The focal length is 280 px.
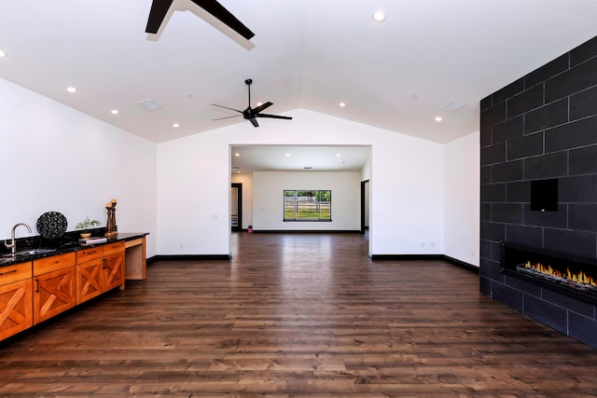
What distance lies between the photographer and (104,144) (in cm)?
465

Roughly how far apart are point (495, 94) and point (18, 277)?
230 inches

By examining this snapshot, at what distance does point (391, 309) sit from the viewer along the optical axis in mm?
3451

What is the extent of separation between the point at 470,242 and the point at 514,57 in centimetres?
351

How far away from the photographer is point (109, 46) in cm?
284

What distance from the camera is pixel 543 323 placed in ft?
9.89

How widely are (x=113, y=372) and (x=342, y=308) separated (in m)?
2.40

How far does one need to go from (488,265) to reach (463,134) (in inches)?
109

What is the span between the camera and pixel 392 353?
2.46m

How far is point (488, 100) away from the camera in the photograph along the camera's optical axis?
3.91 m

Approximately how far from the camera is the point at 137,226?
555 cm

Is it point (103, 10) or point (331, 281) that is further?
point (331, 281)

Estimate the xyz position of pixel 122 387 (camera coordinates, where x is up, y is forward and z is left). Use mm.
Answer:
(-1381, 2029, 1289)

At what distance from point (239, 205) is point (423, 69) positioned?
1016 centimetres

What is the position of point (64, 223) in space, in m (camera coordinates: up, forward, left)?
(-0.32, 3.63, 3.06)

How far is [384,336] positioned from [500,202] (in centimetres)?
246

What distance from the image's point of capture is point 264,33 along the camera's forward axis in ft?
10.6

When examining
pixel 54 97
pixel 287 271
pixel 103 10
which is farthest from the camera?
pixel 287 271

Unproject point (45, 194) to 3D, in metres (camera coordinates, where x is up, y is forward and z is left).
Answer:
(0.06, 3.56, 3.25)

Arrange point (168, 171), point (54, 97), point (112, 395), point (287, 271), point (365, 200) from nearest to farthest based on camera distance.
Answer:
point (112, 395), point (54, 97), point (287, 271), point (168, 171), point (365, 200)

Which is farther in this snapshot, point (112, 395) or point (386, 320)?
point (386, 320)

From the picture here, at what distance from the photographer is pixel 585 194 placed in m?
2.64
